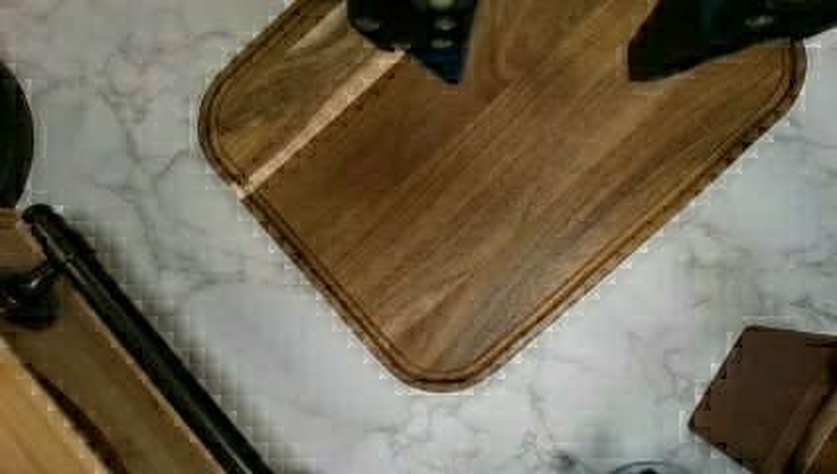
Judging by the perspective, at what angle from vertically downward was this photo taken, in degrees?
7
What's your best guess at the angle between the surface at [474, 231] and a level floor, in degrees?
1
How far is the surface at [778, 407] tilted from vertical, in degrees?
1
